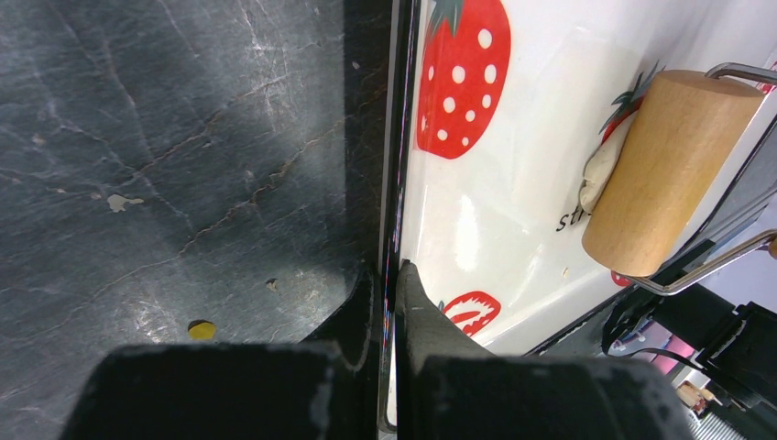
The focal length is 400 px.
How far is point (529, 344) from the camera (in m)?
0.30
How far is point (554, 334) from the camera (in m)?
0.33
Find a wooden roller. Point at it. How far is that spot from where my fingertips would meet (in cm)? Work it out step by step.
Where the fingertips would meet: at (389, 270), depth ≈ 14.9 cm
Wooden roller: at (697, 110), depth ≈ 16.4 cm
Forward = object depth - fingertip depth = 16.4 - 14.9 = 1.5 cm
Right of the fingertips ≈ 12.8 cm
Down from the fingertips ≈ -6.5 cm
Straight-line distance = √(forward² + right² + down²) = √(1.5² + 12.8² + (-6.5)²) = 14.4 cm
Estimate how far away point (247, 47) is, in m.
0.09
